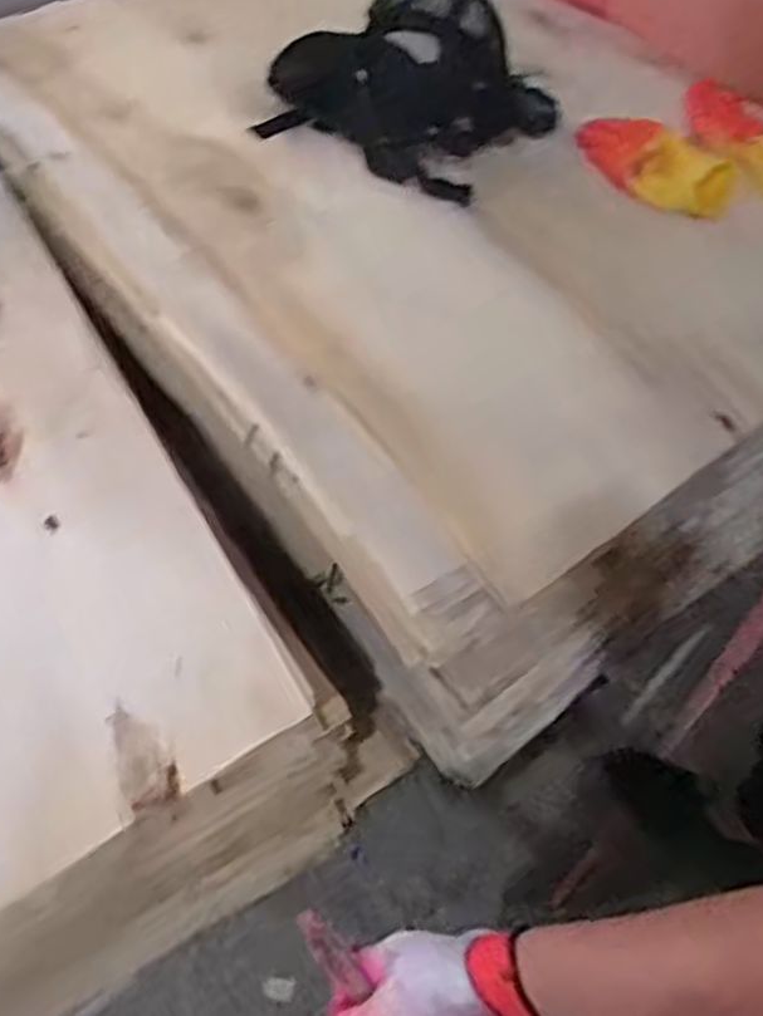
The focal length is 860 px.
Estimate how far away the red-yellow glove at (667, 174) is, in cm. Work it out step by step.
Opposite edges: (581, 126), (728, 206)
True size ≈ 20.8 cm
Size in pixels = √((728 - 581)² + (206 - 126)²) = 167 px
Distance from the camera = focal length · true size / size in pixels = 860 · 20.8 / 167 = 107.1 cm
